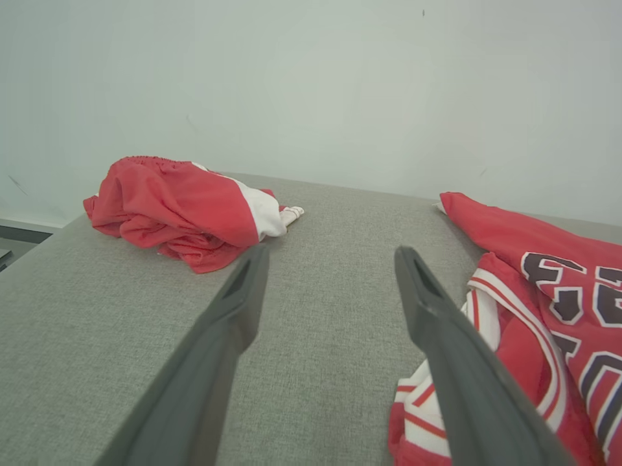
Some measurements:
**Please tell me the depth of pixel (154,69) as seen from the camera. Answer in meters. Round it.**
0.58 m

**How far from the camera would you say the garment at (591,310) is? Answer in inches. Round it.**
7 in

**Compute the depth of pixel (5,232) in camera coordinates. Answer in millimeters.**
776 mm

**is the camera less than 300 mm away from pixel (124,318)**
yes

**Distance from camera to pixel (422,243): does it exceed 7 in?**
yes

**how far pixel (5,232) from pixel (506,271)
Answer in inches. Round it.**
42 in

